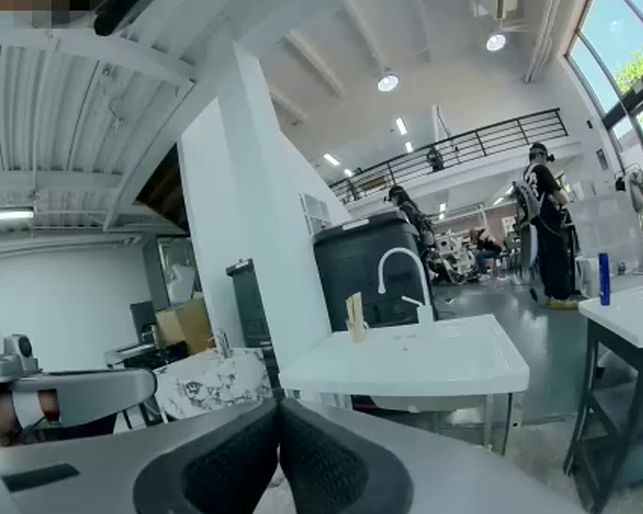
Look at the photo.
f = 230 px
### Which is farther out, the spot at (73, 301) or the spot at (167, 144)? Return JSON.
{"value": "spot at (73, 301)"}

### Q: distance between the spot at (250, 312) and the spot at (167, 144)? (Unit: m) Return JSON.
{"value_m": 1.8}

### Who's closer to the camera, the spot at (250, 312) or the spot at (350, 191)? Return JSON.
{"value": "spot at (250, 312)"}

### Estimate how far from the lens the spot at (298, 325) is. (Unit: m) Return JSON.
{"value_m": 1.0}

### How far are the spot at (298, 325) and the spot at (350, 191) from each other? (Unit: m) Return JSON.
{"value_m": 5.6}

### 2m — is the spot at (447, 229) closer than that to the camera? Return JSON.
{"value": false}

